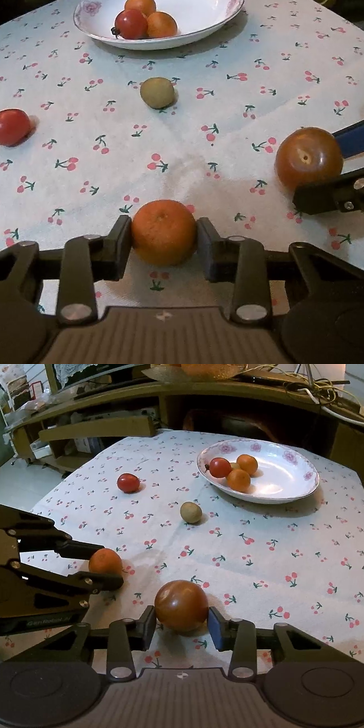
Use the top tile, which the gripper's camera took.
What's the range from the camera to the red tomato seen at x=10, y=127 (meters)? about 0.216 meters
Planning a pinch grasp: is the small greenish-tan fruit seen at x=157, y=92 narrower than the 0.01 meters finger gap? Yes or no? no
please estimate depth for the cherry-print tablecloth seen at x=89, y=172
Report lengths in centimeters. about 20.6 centimeters
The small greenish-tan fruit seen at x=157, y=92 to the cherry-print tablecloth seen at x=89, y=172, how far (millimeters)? about 79 millimeters
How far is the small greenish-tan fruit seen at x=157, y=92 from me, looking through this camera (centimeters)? about 22.4 centimeters
